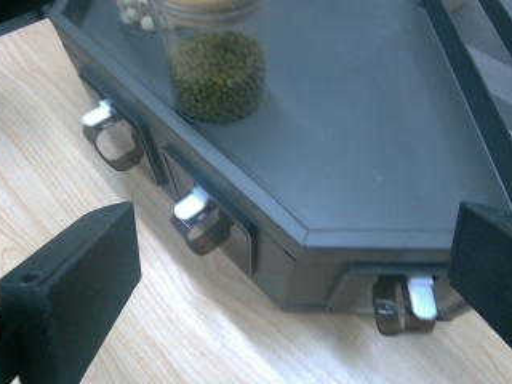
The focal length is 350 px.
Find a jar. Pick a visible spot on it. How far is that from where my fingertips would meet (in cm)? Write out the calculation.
Where the fingertips would meet: pixel (290, 212), depth ~ 11.2 cm
Jar: pixel (213, 29), depth ~ 17.3 cm
Forward = object depth - fingertip depth = 17.3 - 11.2 = 6.1 cm
Right of the fingertips ~ -3.4 cm
Down from the fingertips ~ -8.8 cm
Total distance = sqrt(forward**2 + right**2 + down**2) = sqrt(6.1**2 + (-3.4)**2 + (-8.8)**2) = 11.2 cm
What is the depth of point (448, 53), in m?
0.261
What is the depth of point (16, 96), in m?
0.401
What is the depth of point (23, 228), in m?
0.314
